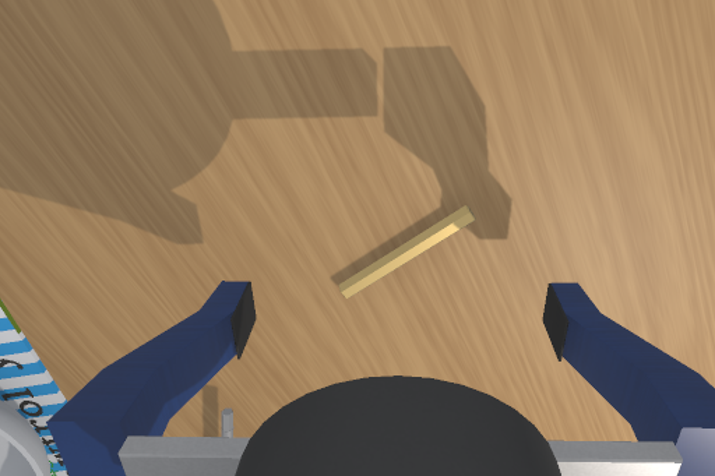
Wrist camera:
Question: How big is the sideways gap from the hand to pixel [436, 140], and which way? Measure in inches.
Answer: Right: 0.5 inches.

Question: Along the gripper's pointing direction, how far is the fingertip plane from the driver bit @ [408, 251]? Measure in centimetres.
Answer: 2.4 centimetres.

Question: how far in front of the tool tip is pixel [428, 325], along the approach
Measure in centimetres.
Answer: 3.1 centimetres.

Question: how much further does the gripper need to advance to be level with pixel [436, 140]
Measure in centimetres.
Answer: 3.0 centimetres.

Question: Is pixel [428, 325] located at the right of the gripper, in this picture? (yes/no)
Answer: Yes.

